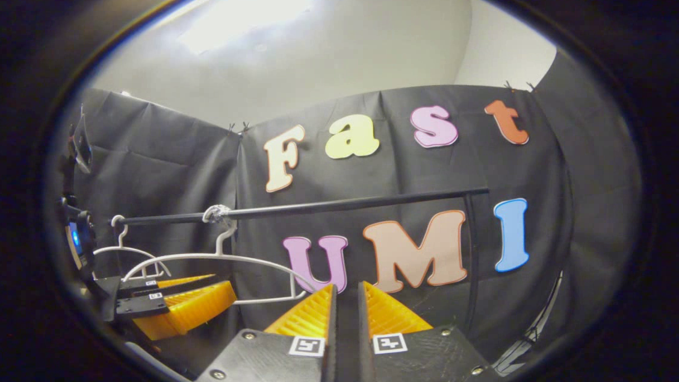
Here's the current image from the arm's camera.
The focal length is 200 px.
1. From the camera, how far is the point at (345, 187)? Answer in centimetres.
73.5
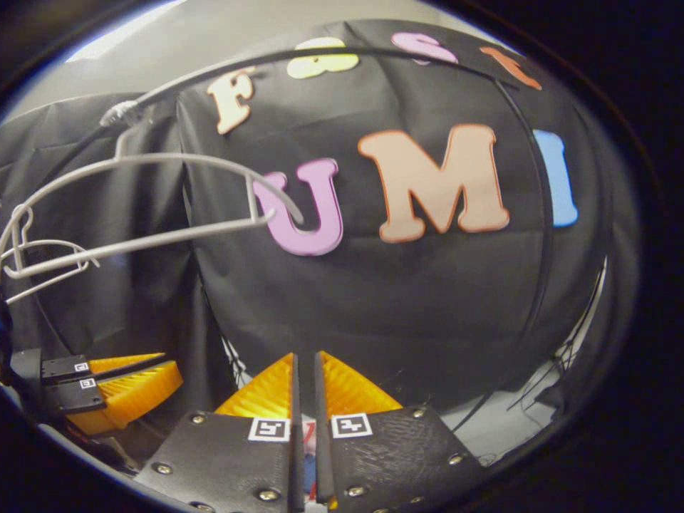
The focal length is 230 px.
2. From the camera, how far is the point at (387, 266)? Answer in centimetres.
57.6
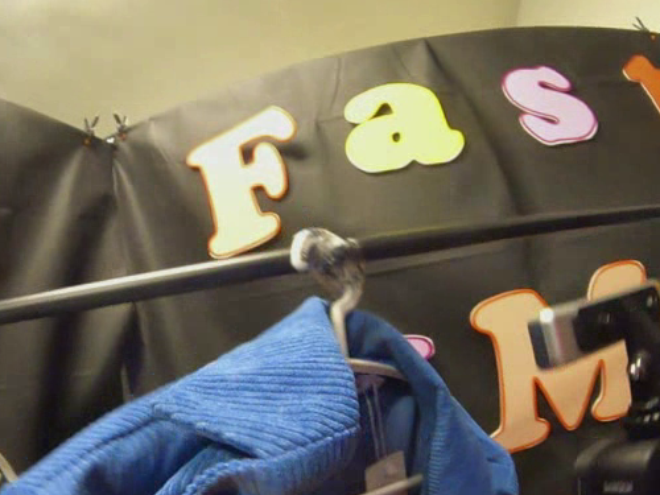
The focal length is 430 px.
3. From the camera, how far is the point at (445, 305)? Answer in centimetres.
67.6
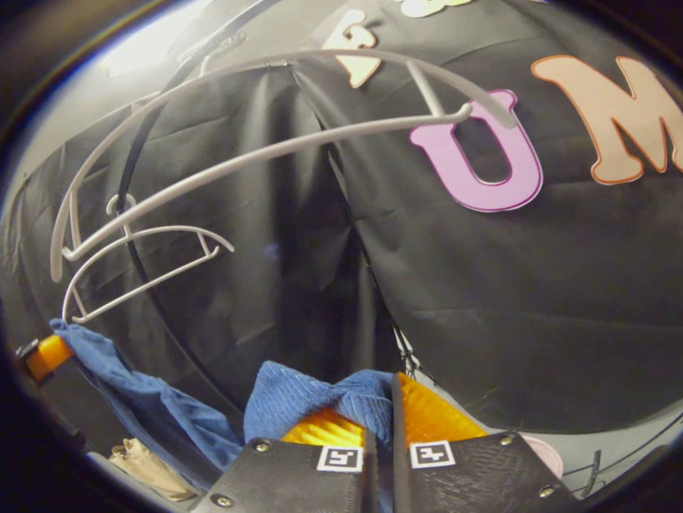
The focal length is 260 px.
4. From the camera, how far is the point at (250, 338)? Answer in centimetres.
65.3
